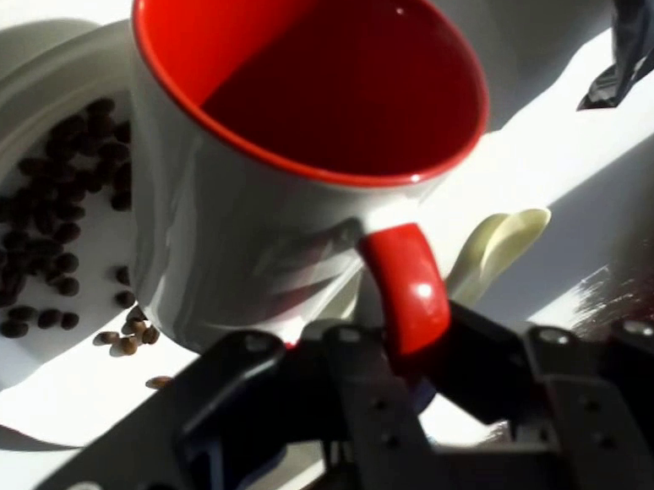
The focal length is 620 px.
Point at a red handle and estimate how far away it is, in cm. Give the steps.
Position in the image: (395, 250)
Opposite edges: (390, 228), (425, 348)
Apparent size = sqrt((425 - 390)**2 + (348 - 228)**2) = 125 px
Physical size ~ 2.6 cm
Depth = focal length * physical size / apparent size = 620 * 2.6 / 125 = 12.9 cm
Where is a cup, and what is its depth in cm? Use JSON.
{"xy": [308, 94], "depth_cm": 17.9}
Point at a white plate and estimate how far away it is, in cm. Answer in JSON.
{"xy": [46, 383], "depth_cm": 30.2}
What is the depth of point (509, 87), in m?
0.308
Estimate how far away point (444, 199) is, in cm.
34.2
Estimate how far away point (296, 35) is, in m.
0.170
